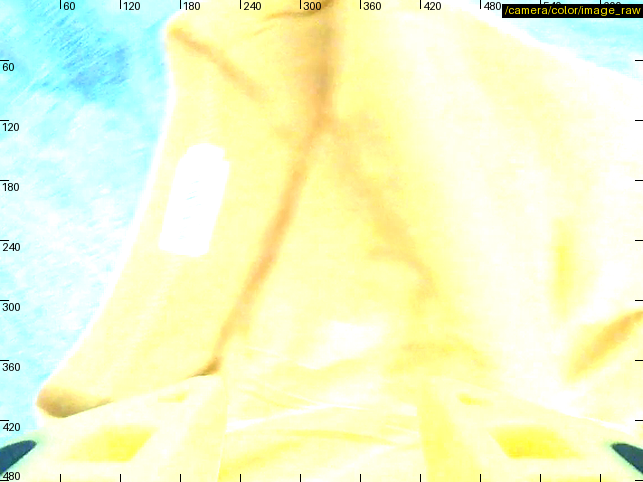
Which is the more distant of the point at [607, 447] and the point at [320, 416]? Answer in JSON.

{"estimate": "point at [320, 416]"}

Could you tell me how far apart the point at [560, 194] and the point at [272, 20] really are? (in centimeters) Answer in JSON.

{"estimate_cm": 15.4}

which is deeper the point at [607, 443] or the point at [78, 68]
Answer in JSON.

{"estimate": "point at [78, 68]"}

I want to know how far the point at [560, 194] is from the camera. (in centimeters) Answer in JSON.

{"estimate_cm": 20.5}

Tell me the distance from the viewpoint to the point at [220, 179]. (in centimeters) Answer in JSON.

{"estimate_cm": 19.0}

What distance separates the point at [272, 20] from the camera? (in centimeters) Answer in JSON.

{"estimate_cm": 19.2}

